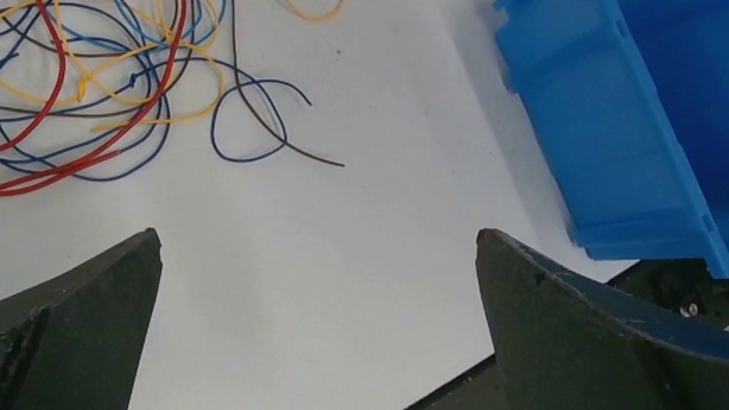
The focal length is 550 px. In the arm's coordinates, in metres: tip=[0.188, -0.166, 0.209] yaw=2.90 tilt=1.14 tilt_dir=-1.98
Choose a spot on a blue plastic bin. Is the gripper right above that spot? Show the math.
Blue plastic bin: at (634, 55)
Where the gripper would land: (206, 274)
Gap right in the image ≈ 0.251 m
Gap up in the image ≈ 0.136 m
Image right, in the arm's axes = (cos(yaw), sin(yaw)) = (cos(2.90), sin(2.90)) = (-0.971, 0.239)
Image up, in the arm's axes = (-sin(yaw), cos(yaw)) = (-0.239, -0.971)
Move = gap right × image right + gap up × image up = 0.251 × (-0.971, 0.239) + 0.136 × (-0.239, -0.971) = (-0.276, -0.072) m
Goal = tip + move = (0.188, -0.166) + (-0.276, -0.072) = (-0.088, -0.238) m
Distance to move = √((-0.276)² + (-0.072)²) = 0.285 m
Lined up (within 0.02 m)? 0.285 ≥ 0.02, so no
